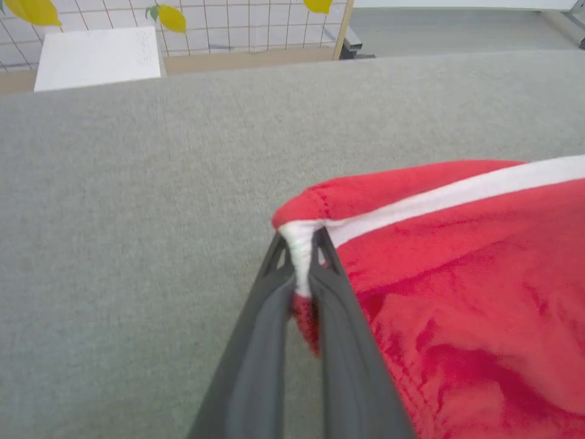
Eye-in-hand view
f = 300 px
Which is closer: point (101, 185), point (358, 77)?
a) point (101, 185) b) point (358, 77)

a)

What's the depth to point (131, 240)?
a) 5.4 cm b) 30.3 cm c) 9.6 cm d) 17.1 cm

d)

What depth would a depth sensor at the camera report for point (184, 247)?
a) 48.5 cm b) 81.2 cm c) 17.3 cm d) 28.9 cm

c)

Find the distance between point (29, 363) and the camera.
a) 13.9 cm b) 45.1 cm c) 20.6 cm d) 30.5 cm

a)

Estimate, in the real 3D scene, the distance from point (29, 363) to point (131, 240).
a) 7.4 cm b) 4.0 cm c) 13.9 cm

a)

